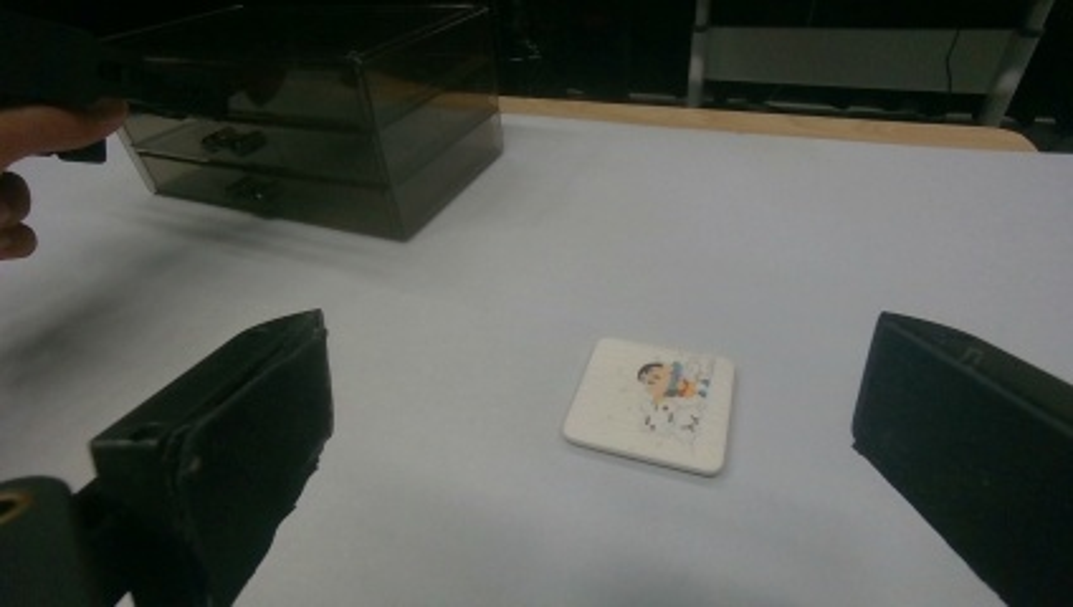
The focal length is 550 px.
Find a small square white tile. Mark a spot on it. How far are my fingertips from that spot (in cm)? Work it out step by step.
Where the fingertips would meet: pixel (579, 335), depth ≈ 11.2 cm
Small square white tile: pixel (651, 405), depth ≈ 21.1 cm
Ahead = object depth − fingertip depth = 21.1 − 11.2 = 9.9 cm
Right of the fingertips ≈ 3.6 cm
Down from the fingertips ≈ 3.3 cm
Straight-line distance = √(ahead² + right² + down²) = √(9.9² + 3.6² + 3.3²) = 11.0 cm
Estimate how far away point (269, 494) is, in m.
0.07
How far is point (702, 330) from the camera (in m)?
0.25
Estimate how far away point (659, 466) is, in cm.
19.6
